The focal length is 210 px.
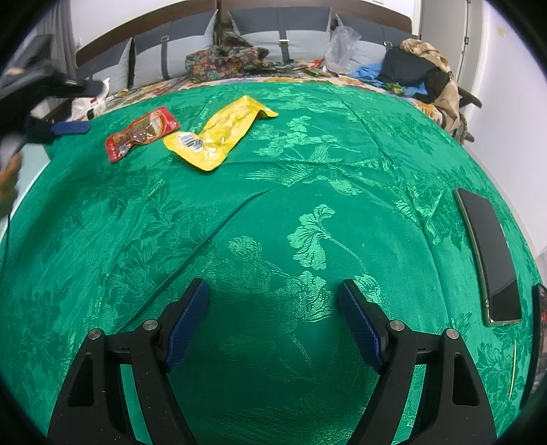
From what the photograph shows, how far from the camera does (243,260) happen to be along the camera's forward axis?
131mm

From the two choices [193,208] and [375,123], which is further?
[375,123]

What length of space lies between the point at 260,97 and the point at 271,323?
361mm

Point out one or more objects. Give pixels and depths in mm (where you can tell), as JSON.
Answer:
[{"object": "black phone", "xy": [488, 253]}, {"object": "pale flat panel", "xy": [32, 164]}, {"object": "red packet", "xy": [142, 132], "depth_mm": 240}]

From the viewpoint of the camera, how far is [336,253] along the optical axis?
133 millimetres

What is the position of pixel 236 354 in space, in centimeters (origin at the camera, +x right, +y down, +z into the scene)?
(-1.8, 6.7, 9.5)

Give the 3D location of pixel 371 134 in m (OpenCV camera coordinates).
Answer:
(0.135, -0.124, 0.243)

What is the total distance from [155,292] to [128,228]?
6.9 cm

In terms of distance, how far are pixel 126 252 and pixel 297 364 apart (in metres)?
0.141

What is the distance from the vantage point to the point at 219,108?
29.8cm

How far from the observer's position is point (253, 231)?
5.71 inches

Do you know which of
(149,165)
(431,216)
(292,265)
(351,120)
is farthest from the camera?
(351,120)

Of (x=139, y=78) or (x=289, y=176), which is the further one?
(x=139, y=78)

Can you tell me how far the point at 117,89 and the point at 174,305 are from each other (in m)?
1.534

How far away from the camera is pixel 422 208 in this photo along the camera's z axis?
157mm

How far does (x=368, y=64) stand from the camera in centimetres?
81.6

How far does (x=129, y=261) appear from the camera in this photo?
129 mm

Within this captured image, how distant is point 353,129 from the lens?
0.248 m
